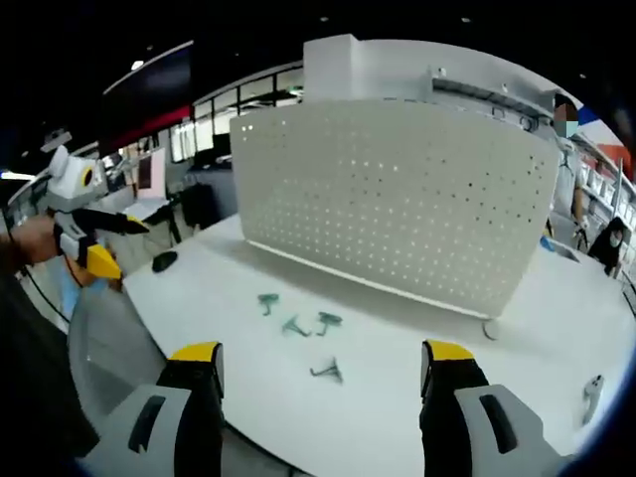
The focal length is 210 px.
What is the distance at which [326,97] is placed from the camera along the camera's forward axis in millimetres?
2254

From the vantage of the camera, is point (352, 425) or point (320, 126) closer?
point (352, 425)

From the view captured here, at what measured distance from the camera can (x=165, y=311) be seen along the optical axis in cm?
35.9

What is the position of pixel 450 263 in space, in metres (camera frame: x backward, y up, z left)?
(-0.337, -0.032, -0.238)

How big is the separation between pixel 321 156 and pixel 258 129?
177mm

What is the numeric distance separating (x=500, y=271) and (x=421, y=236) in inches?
6.98

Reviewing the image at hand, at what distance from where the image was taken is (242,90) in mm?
3368

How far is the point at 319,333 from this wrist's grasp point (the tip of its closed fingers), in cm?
23.8

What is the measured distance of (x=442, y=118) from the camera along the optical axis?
0.24 meters

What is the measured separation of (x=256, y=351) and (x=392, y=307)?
0.27 meters

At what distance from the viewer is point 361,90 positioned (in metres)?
2.18

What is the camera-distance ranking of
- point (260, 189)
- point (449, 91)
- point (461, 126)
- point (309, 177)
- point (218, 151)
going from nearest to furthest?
point (461, 126) → point (309, 177) → point (260, 189) → point (449, 91) → point (218, 151)

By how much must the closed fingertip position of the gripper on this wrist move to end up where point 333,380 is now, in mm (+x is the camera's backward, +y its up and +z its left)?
(-139, -143, -6)

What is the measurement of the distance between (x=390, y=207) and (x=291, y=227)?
9.52 inches

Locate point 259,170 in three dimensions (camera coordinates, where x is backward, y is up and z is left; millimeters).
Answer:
(-468, 182, 149)

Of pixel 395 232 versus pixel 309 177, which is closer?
pixel 395 232

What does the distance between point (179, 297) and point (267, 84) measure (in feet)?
14.14

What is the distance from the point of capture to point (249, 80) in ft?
10.45

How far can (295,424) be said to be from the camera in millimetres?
203

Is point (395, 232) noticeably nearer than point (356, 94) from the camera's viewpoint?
Yes

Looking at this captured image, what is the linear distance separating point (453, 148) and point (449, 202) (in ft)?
0.29

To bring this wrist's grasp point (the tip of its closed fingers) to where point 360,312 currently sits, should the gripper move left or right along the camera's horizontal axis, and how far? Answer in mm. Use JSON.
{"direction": "right", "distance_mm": 62}

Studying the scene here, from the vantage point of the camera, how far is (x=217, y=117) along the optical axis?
394.3cm

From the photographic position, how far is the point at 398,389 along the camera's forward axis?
24.4 cm

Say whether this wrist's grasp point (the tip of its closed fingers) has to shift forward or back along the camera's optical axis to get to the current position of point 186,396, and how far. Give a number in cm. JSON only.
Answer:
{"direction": "back", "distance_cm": 7.9}

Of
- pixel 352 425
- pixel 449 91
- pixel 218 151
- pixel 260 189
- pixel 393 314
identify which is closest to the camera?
pixel 352 425

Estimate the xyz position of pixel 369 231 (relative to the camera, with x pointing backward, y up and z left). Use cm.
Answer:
(-39.8, 2.9, -9.1)
